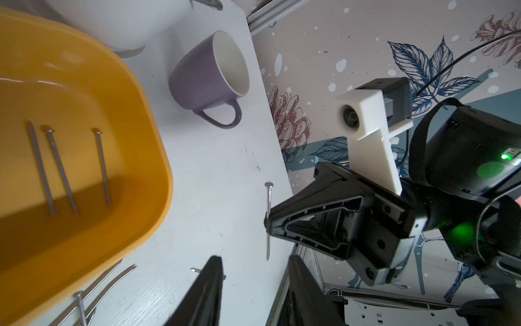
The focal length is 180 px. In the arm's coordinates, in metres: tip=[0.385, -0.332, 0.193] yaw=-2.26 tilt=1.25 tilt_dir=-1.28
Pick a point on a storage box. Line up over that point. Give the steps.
Storage box: at (162, 175)
Where the gripper would land: (102, 257)
Error right in the picture ≈ 0.005 m
Error up in the picture ≈ 0.069 m
Picture right, in the arm's axes = (cos(yaw), sin(yaw)) = (cos(-2.26), sin(-2.26)) = (-0.636, -0.772)
Picture up, in the arm's axes = (-sin(yaw), cos(yaw)) = (0.772, -0.636)
Move = error right · picture right + error up · picture up = 0.005 · (-0.636, -0.772) + 0.069 · (0.772, -0.636) = (0.050, -0.048) m
Goal = tip + move = (0.385, -0.332) + (0.050, -0.048) = (0.435, -0.380) m
Distance to move = √(0.050² + (-0.048)²) = 0.069 m
Already lined up (within 0.02 m)? 0.069 ≥ 0.02, so no
